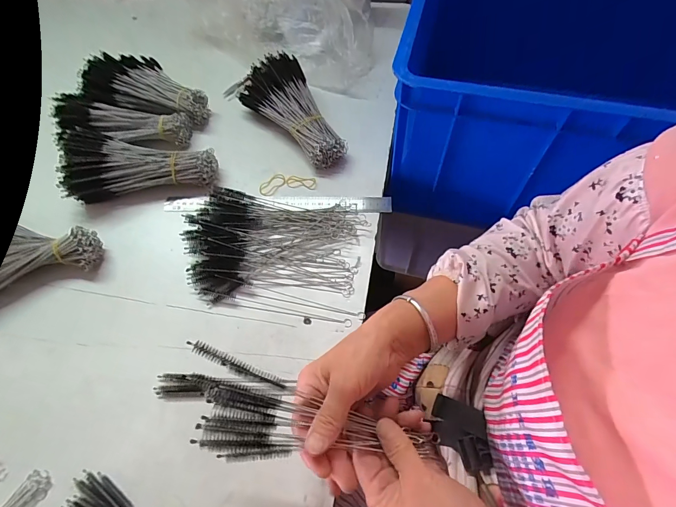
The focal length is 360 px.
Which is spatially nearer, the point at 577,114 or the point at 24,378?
the point at 577,114

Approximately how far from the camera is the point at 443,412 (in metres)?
0.390

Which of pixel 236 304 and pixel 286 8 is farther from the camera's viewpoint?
pixel 286 8

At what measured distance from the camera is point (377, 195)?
0.526 metres

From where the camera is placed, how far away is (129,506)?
355mm

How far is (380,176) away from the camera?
1.793ft

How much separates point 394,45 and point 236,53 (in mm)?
310

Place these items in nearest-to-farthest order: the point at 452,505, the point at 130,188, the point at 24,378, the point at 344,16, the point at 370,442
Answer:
1. the point at 452,505
2. the point at 370,442
3. the point at 24,378
4. the point at 130,188
5. the point at 344,16

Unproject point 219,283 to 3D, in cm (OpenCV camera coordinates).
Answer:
(-14.8, 3.8, 45.3)

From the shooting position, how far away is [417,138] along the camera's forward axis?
47.2 centimetres

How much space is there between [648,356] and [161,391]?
1.415 feet

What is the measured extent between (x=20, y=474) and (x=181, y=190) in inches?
14.66

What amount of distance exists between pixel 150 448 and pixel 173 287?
184mm

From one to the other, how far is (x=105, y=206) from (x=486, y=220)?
573 millimetres

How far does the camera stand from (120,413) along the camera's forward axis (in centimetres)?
39.6

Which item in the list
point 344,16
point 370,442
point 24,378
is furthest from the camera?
point 344,16

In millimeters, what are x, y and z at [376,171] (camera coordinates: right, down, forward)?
(58, -124, 549)

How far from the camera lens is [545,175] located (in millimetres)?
464

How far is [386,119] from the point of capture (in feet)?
1.983

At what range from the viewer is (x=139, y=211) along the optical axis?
20.87 inches

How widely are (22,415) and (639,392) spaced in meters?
0.558

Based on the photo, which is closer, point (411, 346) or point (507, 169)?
point (411, 346)

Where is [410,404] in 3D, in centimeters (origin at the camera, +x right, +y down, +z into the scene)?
(9.5, 19.8, 47.4)
